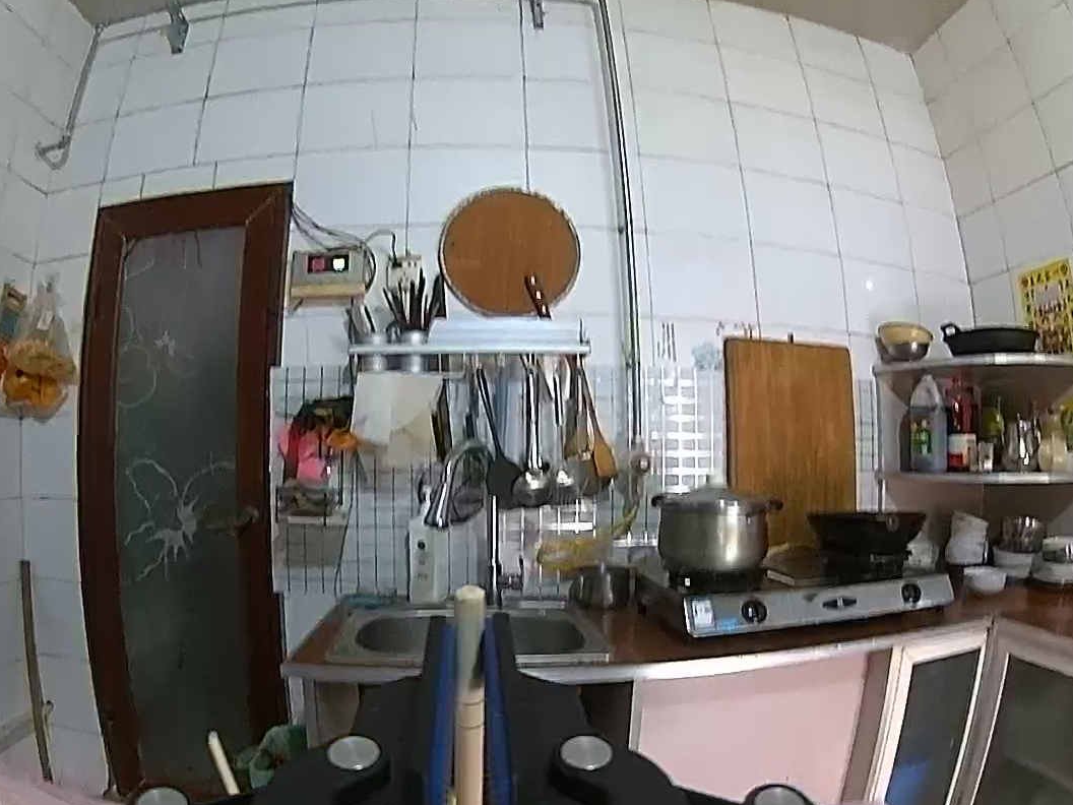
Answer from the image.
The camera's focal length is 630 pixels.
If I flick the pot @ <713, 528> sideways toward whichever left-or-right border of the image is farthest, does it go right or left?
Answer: left
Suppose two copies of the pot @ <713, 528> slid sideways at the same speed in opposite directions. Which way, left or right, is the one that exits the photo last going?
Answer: left
